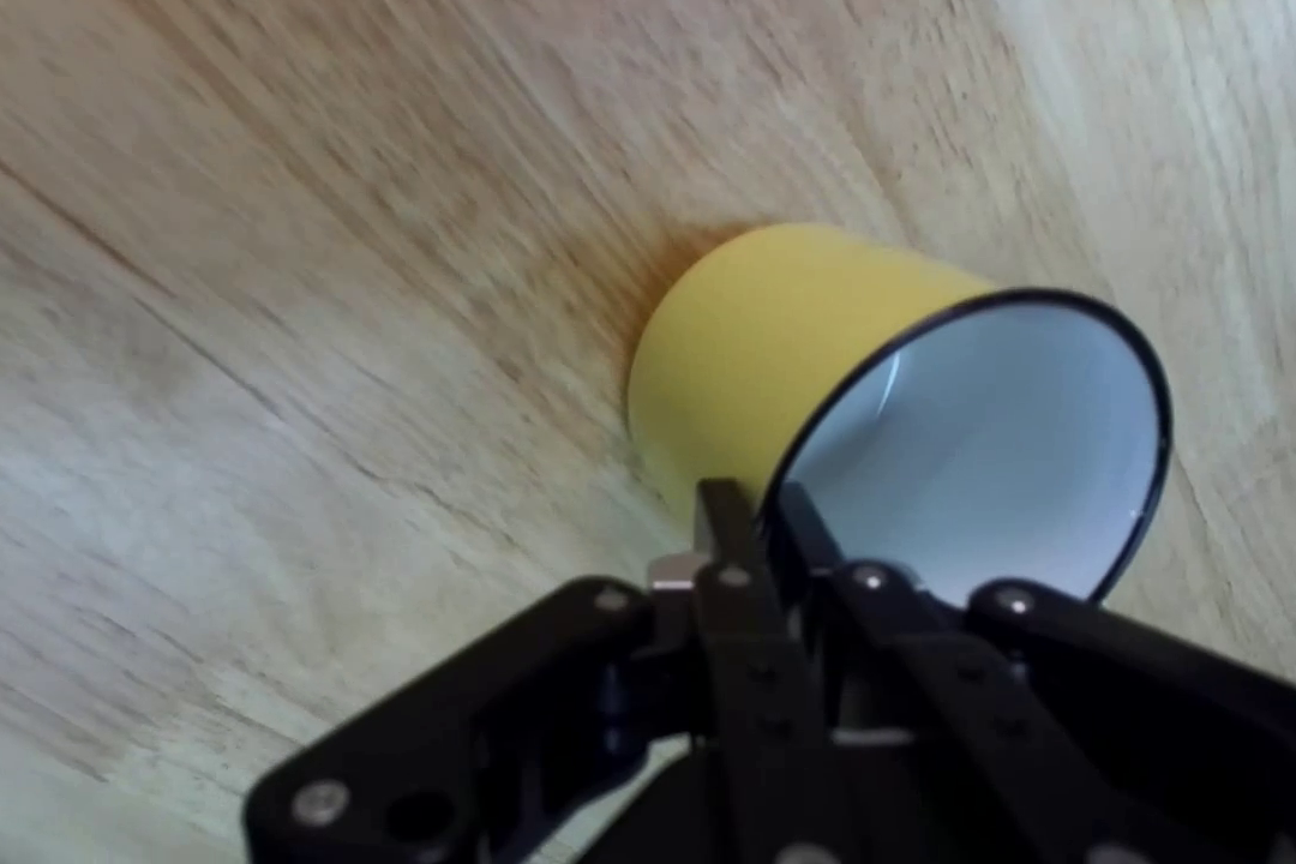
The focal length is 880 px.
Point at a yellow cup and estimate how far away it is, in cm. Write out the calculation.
Pixel: (1021, 484)
Edge pixels: (639, 346), (1160, 488)
Size in the image = √((1160 - 639)² + (488 - 346)²) = 540 px
Physical size ≈ 11.5 cm
Depth = focal length × physical size / size in the image = 880 × 11.5 / 540 = 18.7 cm
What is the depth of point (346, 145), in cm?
18.6
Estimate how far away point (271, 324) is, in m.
0.194
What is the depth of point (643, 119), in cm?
20.7
